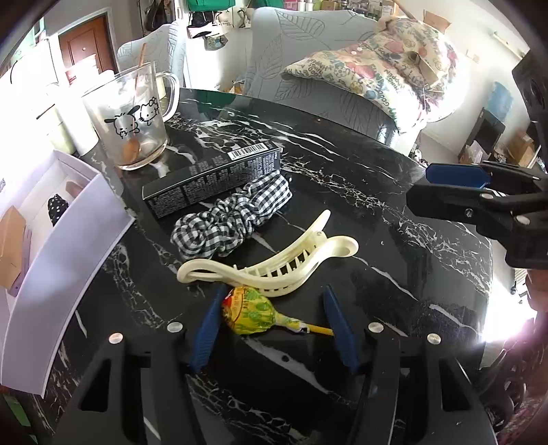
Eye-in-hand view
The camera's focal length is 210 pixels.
7 centimeters of clearance, enough for the checkered scrunchie? Answer: yep
distance from camera to the yellow lollipop? Answer: roughly 9.9 centimeters
Looking at this photo, what's the depth of the checkered scrunchie? Answer: roughly 11.9 centimeters
